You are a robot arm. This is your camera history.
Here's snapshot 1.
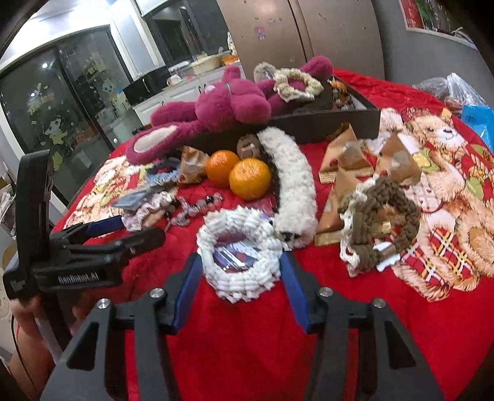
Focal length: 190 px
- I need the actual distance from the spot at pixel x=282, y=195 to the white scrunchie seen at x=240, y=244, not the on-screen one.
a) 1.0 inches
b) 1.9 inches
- b) 1.9 inches
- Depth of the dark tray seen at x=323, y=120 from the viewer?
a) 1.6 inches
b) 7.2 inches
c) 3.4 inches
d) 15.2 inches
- b) 7.2 inches
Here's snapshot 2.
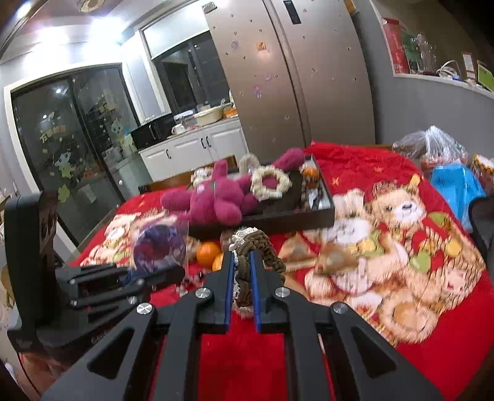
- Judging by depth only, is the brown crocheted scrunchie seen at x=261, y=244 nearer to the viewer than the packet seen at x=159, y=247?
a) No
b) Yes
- b) Yes
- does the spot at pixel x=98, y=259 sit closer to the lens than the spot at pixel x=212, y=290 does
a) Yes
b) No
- b) No
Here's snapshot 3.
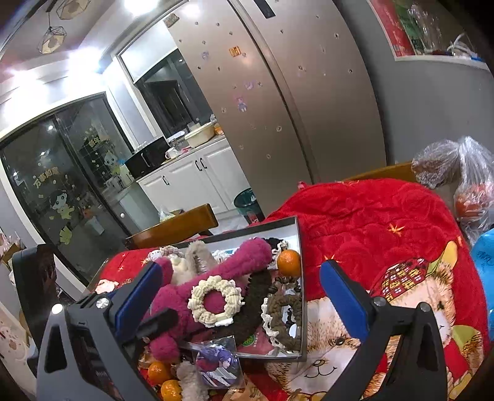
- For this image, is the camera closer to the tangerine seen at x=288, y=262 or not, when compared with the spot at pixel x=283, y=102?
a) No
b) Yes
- b) Yes
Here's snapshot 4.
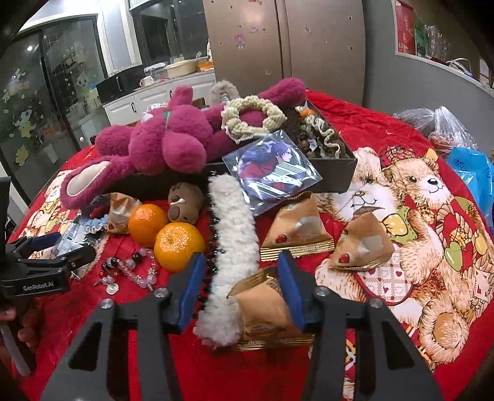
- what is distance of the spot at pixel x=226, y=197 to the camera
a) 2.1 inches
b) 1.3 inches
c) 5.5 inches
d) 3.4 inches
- c) 5.5 inches
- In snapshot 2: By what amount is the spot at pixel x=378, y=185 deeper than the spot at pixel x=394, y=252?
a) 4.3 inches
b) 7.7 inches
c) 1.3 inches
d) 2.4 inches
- a) 4.3 inches
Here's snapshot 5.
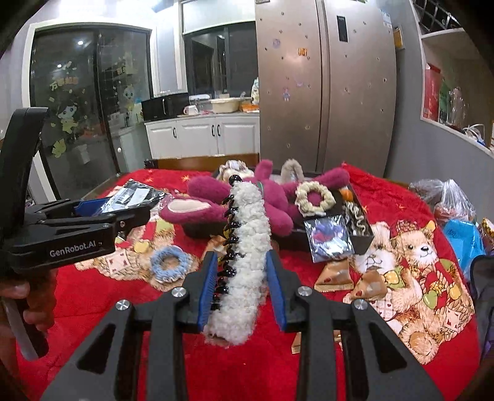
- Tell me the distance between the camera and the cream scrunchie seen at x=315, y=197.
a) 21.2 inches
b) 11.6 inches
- b) 11.6 inches
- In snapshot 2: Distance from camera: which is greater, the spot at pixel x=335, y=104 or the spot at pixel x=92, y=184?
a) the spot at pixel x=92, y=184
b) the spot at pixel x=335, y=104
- a) the spot at pixel x=92, y=184
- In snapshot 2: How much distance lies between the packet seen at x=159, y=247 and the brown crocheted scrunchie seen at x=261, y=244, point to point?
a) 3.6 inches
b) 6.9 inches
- a) 3.6 inches
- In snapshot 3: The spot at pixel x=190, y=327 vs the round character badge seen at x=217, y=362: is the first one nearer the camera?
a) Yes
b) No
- b) No
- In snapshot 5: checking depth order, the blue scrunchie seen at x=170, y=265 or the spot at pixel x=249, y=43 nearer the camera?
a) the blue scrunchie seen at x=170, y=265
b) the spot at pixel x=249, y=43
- a) the blue scrunchie seen at x=170, y=265
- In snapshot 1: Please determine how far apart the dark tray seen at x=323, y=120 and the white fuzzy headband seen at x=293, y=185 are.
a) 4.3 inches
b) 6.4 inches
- a) 4.3 inches
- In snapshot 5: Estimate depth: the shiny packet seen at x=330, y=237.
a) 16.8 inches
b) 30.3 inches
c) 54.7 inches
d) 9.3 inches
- d) 9.3 inches
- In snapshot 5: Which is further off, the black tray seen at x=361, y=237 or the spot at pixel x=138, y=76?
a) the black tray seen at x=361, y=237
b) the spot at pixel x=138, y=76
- b) the spot at pixel x=138, y=76
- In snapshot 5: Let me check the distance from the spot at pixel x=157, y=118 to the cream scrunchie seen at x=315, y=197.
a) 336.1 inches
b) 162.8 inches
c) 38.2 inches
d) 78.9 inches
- d) 78.9 inches
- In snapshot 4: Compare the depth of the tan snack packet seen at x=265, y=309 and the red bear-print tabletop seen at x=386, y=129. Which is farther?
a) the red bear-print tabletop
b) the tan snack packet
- a) the red bear-print tabletop
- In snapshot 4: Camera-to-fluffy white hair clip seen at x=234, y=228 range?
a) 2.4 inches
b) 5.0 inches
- b) 5.0 inches
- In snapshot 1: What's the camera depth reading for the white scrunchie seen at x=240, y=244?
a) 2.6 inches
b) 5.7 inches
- b) 5.7 inches
